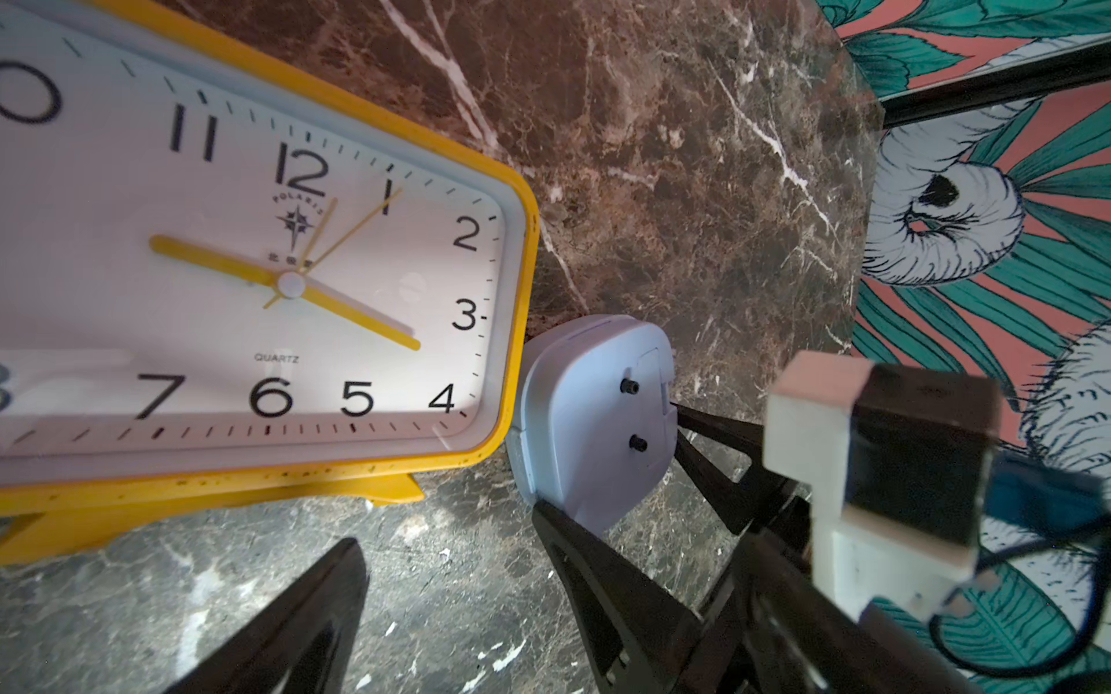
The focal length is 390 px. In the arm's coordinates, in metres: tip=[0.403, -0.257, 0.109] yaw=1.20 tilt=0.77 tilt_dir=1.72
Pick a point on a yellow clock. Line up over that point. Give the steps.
Yellow clock: at (268, 258)
Spot straight below the gripper: (408, 446)
Error right in the picture ≈ -0.046 m
Error up in the picture ≈ 0.069 m
Picture right, in the arm's axes = (cos(yaw), sin(yaw)) = (cos(1.20), sin(1.20)) = (0.362, 0.932)
Picture up, in the arm's axes = (-sin(yaw), cos(yaw)) = (-0.932, 0.362)
Move = error right × picture right + error up × picture up = -0.046 × (0.362, 0.932) + 0.069 × (-0.932, 0.362) = (-0.081, -0.018) m
Target = tip + move = (0.403, -0.257) + (-0.081, -0.018) = (0.322, -0.275) m
Distance to move = √((-0.081)² + (-0.018)²) = 0.083 m
Already lined up (within 0.02 m)? 0.083 ≥ 0.02, so no
